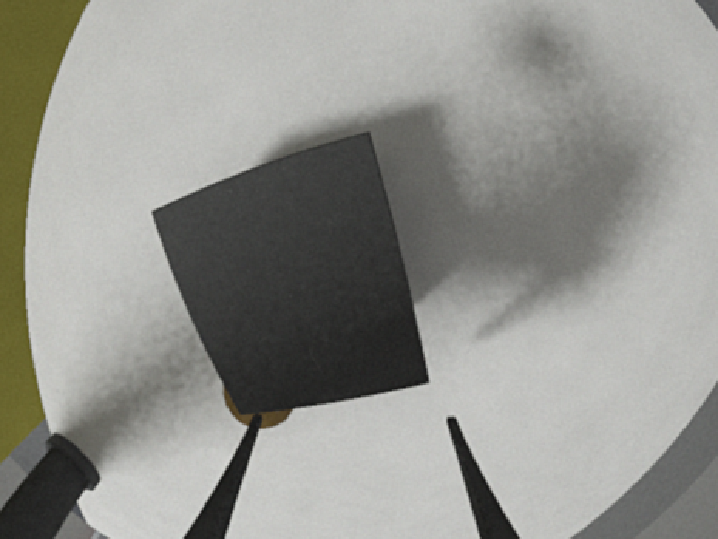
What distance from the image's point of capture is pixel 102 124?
0.478 ft

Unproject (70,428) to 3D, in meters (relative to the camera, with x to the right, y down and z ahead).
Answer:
(-0.336, 0.179, 0.232)

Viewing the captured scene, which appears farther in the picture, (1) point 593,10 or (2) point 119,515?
(2) point 119,515

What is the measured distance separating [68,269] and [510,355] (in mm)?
319

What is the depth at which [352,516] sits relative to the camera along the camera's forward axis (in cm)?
23.5

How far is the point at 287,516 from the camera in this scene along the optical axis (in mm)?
240

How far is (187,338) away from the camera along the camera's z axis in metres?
0.185

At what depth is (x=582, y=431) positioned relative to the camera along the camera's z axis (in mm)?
201

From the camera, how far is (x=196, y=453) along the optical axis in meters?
0.218

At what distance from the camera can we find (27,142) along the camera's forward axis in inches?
10.86

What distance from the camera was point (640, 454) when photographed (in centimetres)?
21.7

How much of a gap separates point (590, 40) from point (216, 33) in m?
0.215

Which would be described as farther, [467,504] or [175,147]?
[467,504]

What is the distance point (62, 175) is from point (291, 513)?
13.47 inches

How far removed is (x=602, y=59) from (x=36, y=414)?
1083 mm

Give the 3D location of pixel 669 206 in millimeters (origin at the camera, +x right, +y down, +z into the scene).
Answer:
(215, -46, 146)
